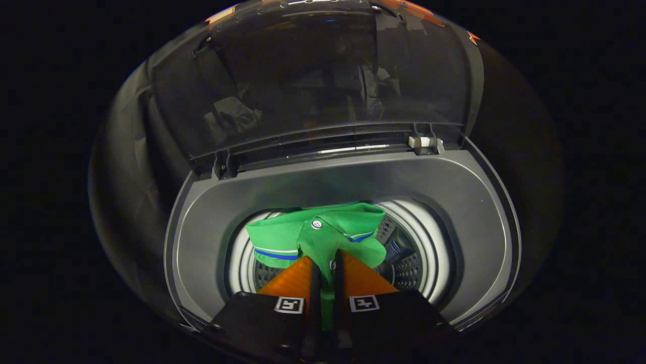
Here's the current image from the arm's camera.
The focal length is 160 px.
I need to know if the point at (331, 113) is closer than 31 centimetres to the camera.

yes

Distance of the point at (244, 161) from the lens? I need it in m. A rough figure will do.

~0.17 metres

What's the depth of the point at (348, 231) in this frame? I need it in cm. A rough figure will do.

~15 centimetres

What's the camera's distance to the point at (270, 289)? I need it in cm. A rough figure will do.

~8 centimetres

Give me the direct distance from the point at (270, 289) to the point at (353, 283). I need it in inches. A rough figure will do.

~2 inches

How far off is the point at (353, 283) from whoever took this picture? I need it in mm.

~88 millimetres

